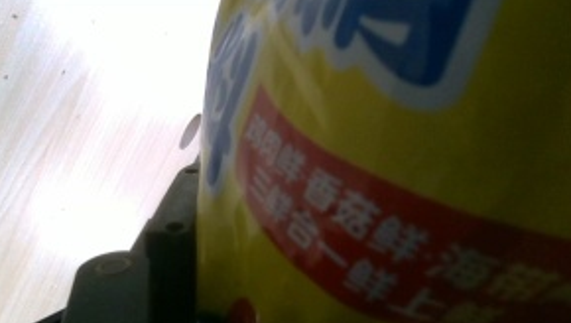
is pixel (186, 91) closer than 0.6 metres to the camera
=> yes
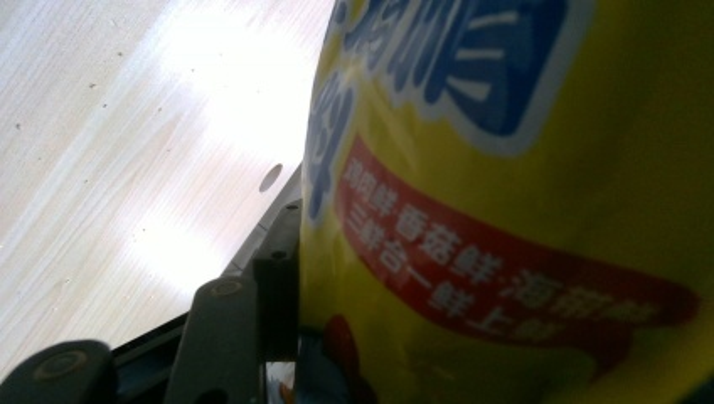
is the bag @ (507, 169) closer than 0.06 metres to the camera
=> yes
